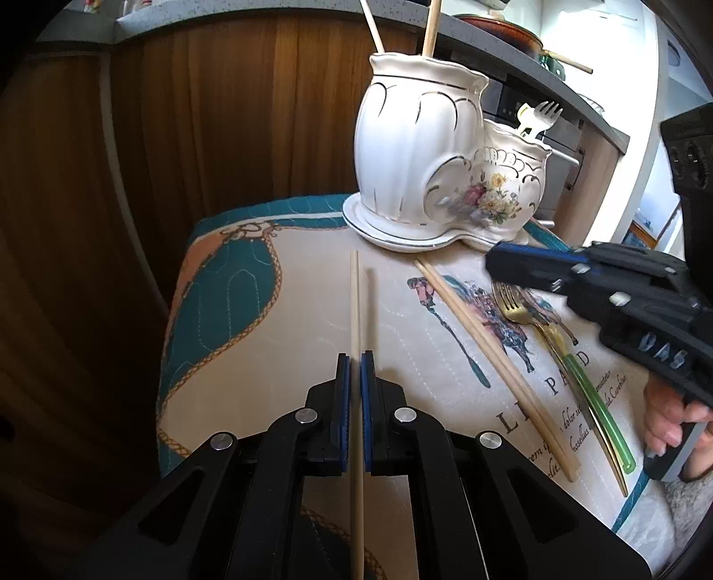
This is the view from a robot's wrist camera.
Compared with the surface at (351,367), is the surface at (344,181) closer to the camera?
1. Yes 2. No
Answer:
2
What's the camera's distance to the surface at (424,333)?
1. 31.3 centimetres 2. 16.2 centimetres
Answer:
2
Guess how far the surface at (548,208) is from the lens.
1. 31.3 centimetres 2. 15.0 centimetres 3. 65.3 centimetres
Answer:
3
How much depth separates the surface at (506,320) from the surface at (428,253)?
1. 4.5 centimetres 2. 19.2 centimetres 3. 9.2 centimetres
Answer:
1
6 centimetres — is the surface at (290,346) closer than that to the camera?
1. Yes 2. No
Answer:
2
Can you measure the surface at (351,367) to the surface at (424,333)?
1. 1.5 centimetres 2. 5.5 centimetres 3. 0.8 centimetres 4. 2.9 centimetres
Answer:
2
